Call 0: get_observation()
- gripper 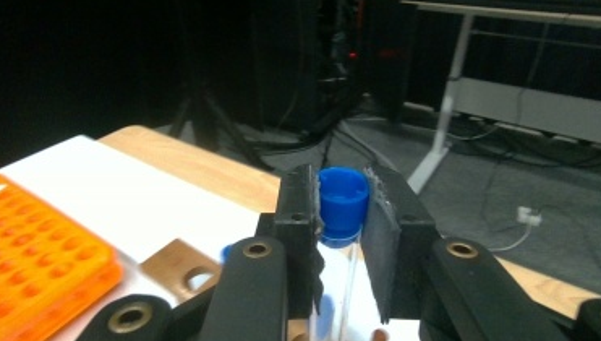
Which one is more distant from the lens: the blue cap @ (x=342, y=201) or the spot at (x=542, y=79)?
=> the spot at (x=542, y=79)
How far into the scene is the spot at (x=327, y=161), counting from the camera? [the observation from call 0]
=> about 1.69 metres
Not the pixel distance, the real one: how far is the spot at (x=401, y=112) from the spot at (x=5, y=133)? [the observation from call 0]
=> about 1.47 metres
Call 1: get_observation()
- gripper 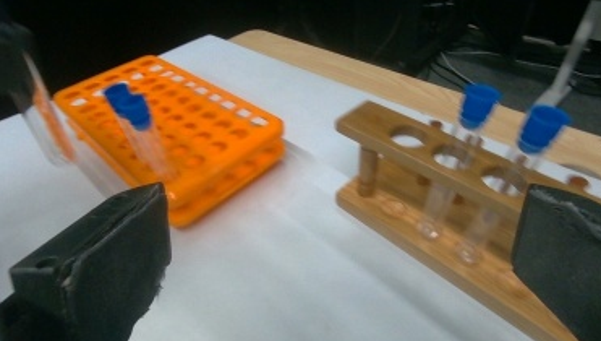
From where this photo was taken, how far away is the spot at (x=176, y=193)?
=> about 0.25 metres
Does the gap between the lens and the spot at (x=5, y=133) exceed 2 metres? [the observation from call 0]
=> no
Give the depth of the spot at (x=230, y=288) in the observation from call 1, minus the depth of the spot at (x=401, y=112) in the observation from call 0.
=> -1.38 metres
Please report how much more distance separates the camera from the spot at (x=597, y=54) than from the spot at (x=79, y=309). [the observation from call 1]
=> about 1.60 metres
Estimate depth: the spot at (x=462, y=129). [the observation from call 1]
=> about 0.19 metres
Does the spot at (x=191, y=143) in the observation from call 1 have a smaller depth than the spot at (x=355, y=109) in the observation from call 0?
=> yes
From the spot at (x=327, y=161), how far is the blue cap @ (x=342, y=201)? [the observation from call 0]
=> about 1.61 metres
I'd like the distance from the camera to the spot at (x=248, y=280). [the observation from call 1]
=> about 0.25 metres
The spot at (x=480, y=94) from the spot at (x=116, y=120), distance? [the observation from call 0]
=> about 1.49 metres
